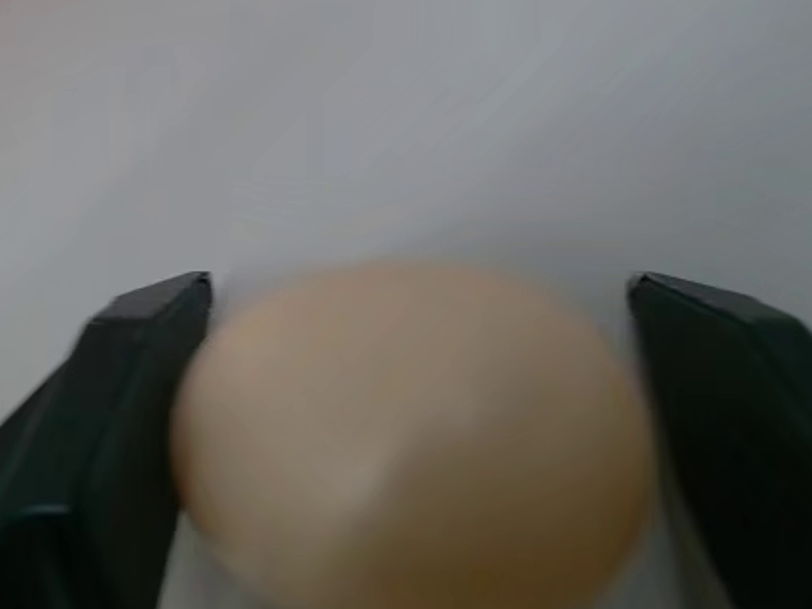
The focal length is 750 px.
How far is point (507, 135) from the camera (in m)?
0.111
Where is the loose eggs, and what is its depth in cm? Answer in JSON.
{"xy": [408, 448], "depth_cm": 6.6}
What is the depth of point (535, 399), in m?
0.069
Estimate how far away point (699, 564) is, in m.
0.081
